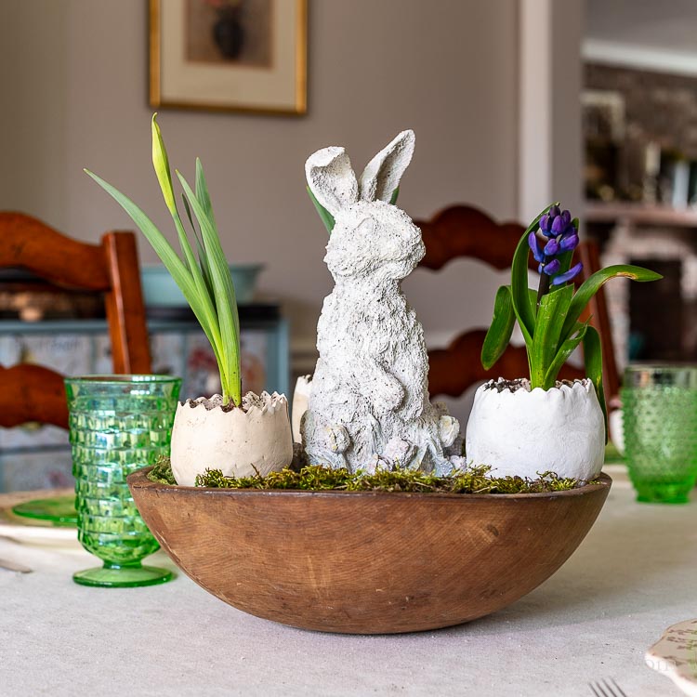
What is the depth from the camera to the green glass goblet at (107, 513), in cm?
75.3
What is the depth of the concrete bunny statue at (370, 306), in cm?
64.2
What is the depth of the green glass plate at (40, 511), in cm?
97.9
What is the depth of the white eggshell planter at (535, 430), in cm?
61.1
